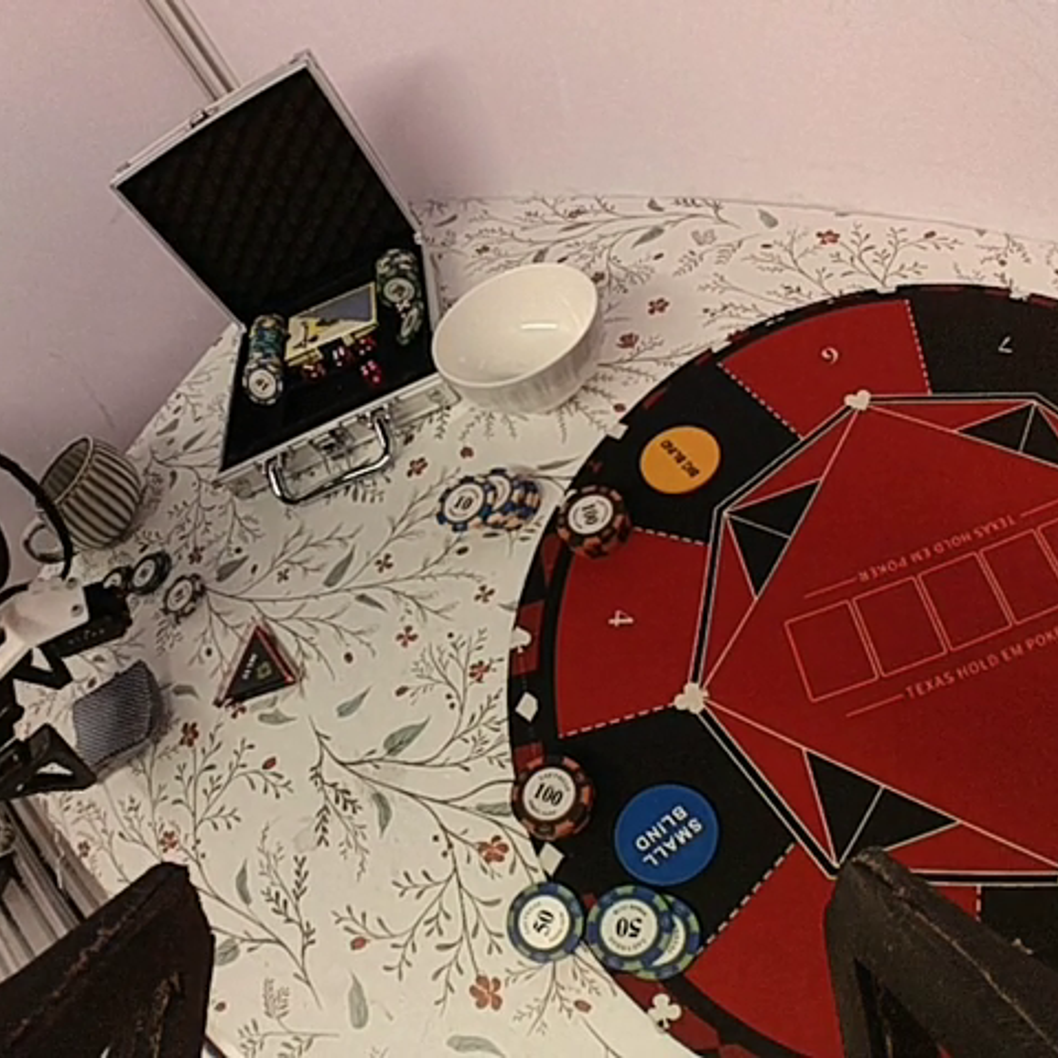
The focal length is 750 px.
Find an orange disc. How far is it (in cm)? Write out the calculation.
Location: (682, 461)
Edges: (640, 460), (719, 460)
Size in the image = 719 - 640 = 79 px
Physical size ~ 4.8 cm
Distance = focal length * physical size / size in the image = 750 * 4.8 / 79 = 45.6 cm
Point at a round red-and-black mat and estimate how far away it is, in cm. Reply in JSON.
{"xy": [946, 620], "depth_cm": 32.4}
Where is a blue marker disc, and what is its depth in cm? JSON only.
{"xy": [668, 832], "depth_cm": 32.1}
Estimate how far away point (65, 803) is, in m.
0.486
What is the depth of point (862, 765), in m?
0.305
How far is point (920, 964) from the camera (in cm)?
6.9
